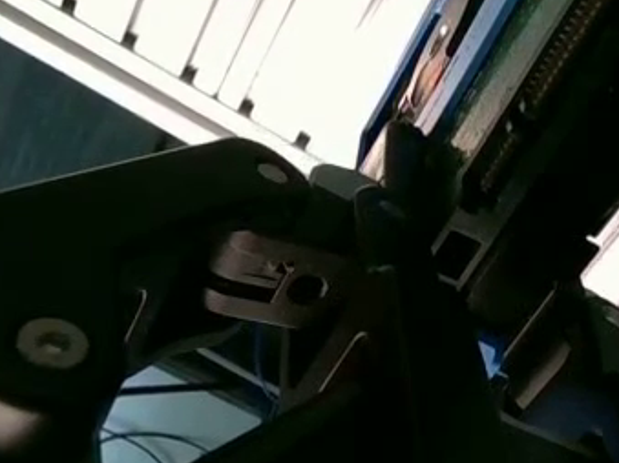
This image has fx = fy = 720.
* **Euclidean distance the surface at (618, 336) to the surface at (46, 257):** 8.7 cm
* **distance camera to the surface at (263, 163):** 11.7 cm
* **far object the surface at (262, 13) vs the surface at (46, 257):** The surface at (262, 13)
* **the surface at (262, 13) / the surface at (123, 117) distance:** 100.3 cm
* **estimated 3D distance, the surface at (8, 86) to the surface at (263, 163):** 141.9 cm
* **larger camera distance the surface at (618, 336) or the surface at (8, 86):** The surface at (8, 86)
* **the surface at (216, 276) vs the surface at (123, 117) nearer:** The surface at (216, 276)
